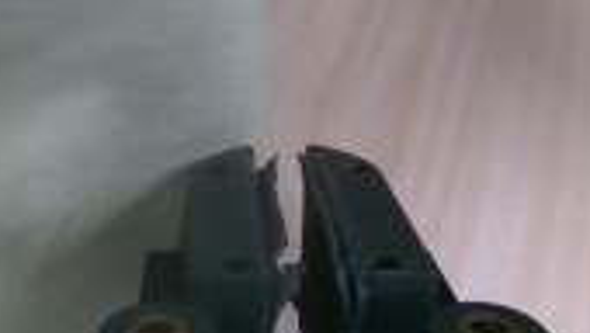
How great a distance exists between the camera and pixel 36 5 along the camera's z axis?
109 mm

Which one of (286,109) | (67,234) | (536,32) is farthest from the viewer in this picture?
(536,32)

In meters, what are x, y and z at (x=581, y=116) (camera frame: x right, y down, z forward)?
(0.065, -0.012, 0.180)

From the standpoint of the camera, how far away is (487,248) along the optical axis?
0.146 meters

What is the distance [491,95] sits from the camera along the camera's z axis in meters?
0.167

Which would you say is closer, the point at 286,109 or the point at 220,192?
the point at 220,192

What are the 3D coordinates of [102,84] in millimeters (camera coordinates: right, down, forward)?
(-29, -12, 109)

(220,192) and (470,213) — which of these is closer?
(220,192)

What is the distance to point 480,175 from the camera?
15.4cm

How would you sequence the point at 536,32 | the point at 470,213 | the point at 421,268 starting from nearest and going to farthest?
1. the point at 421,268
2. the point at 470,213
3. the point at 536,32

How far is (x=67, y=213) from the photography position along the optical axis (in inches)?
3.79

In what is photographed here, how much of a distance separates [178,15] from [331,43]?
36mm

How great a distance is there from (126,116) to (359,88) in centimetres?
5.5

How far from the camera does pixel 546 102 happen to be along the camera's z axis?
0.176 m

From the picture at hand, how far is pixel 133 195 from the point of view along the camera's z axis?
103 millimetres

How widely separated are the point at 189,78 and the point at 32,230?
0.038 metres

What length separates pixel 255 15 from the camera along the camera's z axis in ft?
0.463

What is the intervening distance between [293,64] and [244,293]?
2.72 inches

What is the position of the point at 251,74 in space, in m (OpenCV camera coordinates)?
(-0.008, -0.016, 0.128)

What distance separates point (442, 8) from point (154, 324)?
124 millimetres

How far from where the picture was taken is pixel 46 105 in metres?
0.101
